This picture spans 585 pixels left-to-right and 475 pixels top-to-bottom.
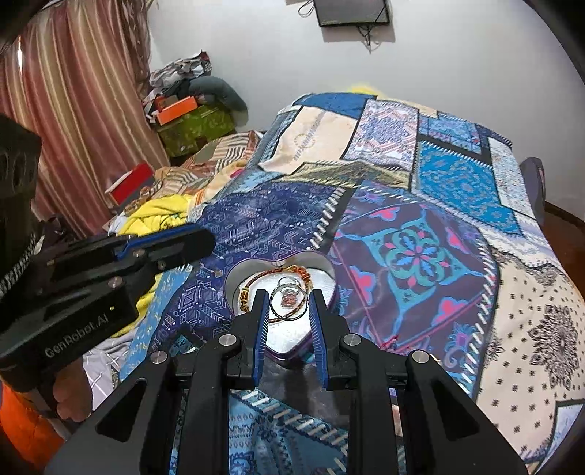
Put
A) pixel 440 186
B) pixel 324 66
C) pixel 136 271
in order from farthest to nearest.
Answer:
pixel 324 66, pixel 440 186, pixel 136 271

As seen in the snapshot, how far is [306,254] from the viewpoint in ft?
0.683

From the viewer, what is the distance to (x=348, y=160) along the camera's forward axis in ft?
1.538

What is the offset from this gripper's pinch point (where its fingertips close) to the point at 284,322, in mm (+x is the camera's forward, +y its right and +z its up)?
(46, -2, -29)

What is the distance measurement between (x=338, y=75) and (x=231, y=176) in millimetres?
1056

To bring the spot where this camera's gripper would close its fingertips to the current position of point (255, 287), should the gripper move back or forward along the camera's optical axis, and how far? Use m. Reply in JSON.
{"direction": "forward", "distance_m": 0.071}

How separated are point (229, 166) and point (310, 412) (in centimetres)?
63.0

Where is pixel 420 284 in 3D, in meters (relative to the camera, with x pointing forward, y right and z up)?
(0.181, 0.126, -0.039)

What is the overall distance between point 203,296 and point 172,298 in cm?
4.8

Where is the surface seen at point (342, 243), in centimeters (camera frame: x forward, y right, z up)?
(23.5, 6.1, -0.2)

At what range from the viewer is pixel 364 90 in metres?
1.063

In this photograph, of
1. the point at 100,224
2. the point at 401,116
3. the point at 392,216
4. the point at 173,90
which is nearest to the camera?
the point at 392,216

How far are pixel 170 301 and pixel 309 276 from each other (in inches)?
6.56

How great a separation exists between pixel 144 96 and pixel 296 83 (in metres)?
1.352

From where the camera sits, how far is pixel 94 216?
1215 millimetres

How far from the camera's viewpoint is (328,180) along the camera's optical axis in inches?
12.48

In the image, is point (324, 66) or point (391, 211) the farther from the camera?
point (324, 66)

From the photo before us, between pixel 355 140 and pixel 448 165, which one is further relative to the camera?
pixel 355 140

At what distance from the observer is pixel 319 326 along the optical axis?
87mm

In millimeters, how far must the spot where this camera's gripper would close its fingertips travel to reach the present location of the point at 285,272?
79

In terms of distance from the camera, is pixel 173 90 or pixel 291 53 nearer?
pixel 291 53

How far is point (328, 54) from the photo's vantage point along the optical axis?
38.36 inches

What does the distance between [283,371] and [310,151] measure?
486 mm

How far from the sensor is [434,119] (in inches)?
19.19

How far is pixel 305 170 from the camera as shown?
0.457 metres

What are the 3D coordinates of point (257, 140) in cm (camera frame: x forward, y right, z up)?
(92.9, -12.3, 45.1)

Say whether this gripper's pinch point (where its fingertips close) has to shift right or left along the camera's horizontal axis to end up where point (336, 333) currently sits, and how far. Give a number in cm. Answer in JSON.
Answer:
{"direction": "right", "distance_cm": 1.9}
